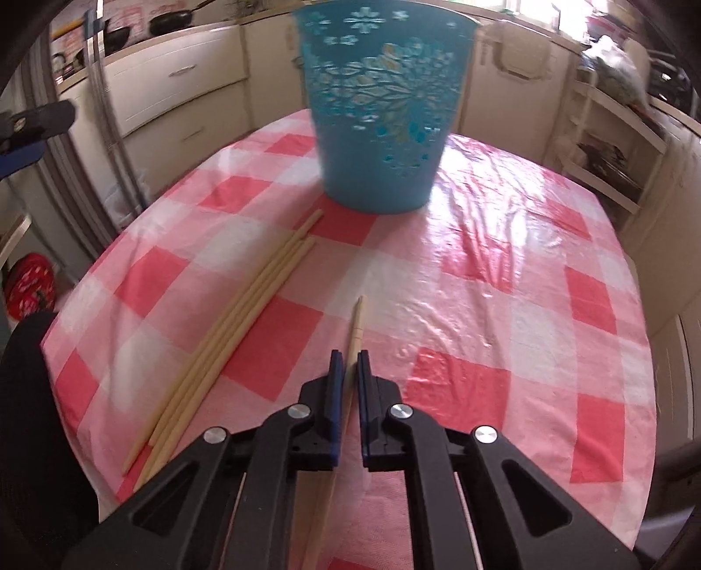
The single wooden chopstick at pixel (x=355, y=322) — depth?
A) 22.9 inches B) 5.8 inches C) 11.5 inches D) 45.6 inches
B
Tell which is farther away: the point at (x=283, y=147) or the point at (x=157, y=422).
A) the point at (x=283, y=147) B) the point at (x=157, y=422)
A
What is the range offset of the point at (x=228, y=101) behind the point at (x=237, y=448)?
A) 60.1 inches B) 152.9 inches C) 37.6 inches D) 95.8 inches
C
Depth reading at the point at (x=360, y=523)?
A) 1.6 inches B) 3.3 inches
B
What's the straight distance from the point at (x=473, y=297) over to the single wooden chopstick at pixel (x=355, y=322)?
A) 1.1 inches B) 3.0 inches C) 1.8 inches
B
